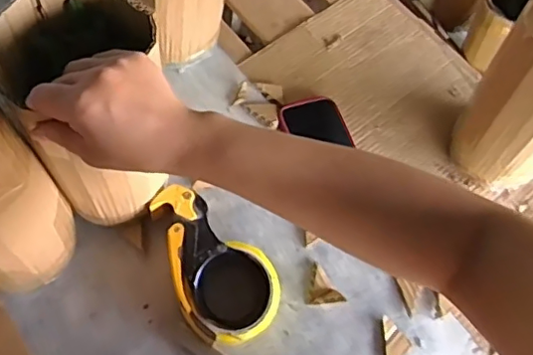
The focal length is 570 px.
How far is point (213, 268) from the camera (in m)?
0.593
